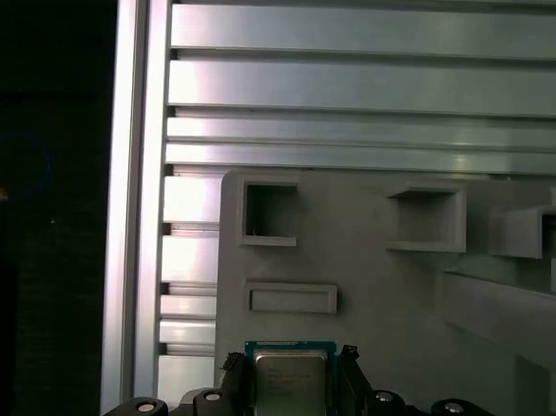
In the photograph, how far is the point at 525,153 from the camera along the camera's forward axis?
260 mm

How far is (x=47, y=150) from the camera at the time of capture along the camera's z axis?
3.644ft

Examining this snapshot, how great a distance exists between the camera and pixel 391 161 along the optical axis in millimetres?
258

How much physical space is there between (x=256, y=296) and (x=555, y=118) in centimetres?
23.6

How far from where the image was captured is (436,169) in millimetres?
258

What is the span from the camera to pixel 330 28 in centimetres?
26.2

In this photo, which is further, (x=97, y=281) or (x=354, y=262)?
(x=97, y=281)

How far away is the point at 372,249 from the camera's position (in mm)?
246

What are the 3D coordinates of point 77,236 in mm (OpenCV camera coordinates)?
(-593, 86, 1090)

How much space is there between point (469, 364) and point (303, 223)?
0.14 m

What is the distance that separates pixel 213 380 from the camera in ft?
0.80

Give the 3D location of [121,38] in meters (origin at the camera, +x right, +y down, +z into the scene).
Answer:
(-0.108, -0.116, 0.257)

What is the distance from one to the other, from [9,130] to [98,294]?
56.8 centimetres

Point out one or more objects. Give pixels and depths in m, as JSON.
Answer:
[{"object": "cpu", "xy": [292, 395], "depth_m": 0.138}]

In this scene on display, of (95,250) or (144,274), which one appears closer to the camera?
(144,274)

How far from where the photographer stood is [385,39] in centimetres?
26.3

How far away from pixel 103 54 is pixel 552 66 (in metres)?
1.18
